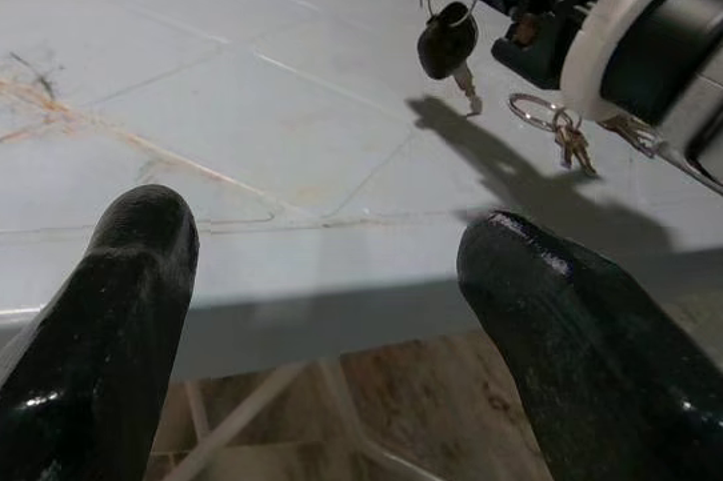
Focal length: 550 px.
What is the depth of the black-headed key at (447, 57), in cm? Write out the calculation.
Actual size ≈ 2.3 cm
Edges: (419, 59), (467, 57)
Apparent size = sqrt((467 - 419)^2 + (59 - 57)^2) = 48 px
Depth = focal length * actual size / apparent size = 550 * 2.3 / 48 = 26.4 cm
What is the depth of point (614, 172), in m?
0.308
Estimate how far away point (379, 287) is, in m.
0.194
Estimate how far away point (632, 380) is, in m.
0.060
